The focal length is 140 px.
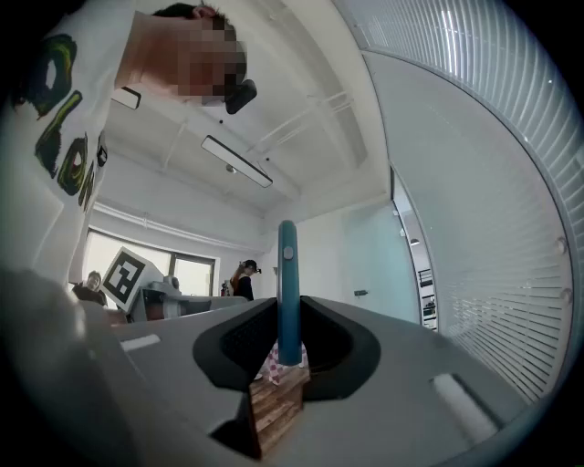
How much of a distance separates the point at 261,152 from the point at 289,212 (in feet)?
5.27

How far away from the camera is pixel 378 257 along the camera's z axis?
75.33 inches

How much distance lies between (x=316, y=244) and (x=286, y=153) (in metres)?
1.89

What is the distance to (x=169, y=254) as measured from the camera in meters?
2.19

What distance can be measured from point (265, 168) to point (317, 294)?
2584 mm

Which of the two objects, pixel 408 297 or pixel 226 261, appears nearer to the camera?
pixel 408 297

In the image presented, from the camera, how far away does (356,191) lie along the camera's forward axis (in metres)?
2.56

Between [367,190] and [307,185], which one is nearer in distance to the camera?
[367,190]

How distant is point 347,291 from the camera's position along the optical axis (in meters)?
2.04

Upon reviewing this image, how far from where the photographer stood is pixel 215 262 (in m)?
2.90

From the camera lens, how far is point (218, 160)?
2.34 m

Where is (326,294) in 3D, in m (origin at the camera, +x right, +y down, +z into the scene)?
(0.589, 1.111, 2.234)

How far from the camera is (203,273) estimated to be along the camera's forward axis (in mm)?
2701

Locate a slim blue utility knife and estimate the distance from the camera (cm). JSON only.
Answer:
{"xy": [287, 293], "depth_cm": 9.0}

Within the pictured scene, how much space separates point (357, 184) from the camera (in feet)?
8.52

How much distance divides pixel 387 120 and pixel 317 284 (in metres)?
2.47

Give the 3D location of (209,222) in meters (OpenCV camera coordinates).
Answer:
(-1.784, -0.182, 2.693)
